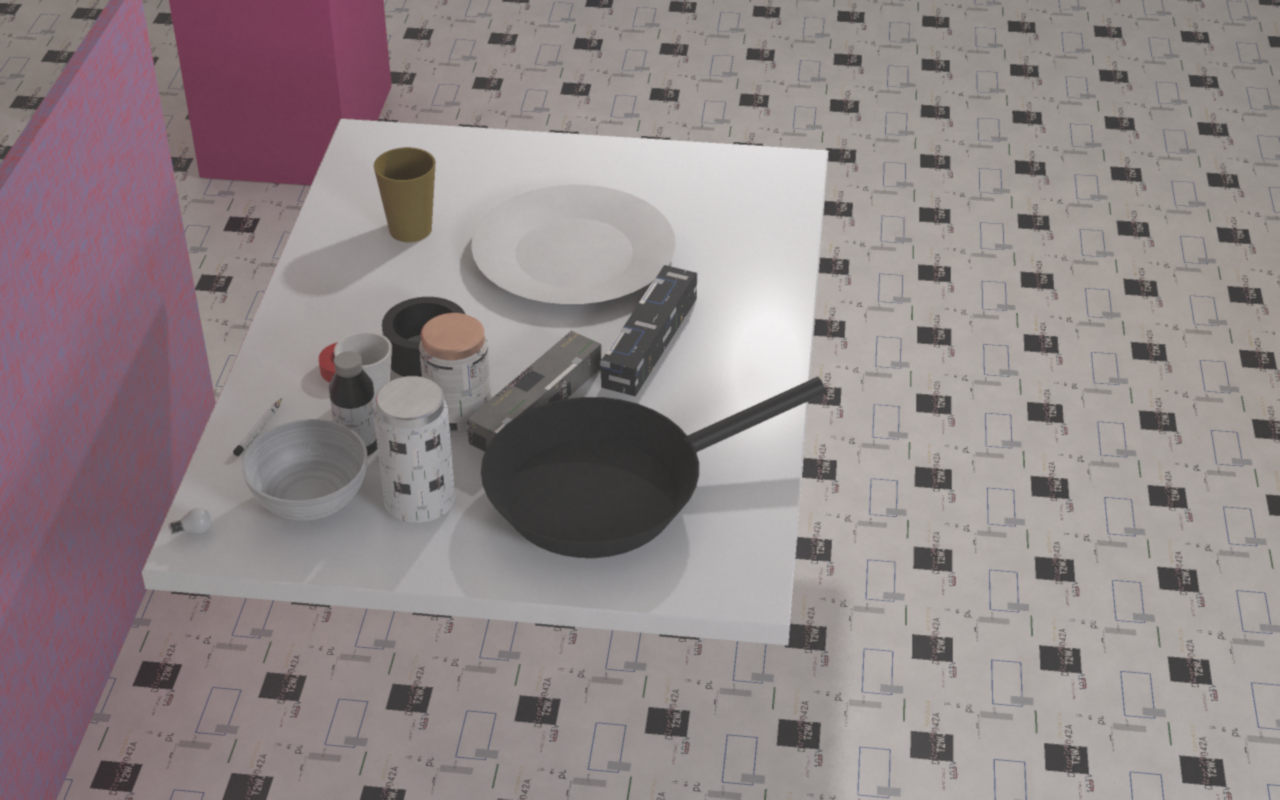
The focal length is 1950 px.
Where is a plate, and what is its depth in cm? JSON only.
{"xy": [573, 244], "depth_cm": 252.8}
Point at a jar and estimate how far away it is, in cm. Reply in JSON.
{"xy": [457, 364], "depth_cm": 218.5}
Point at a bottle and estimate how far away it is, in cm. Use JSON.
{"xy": [354, 398], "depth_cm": 216.3}
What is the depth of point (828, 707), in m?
2.73
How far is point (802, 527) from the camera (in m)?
3.00
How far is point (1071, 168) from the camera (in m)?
3.76
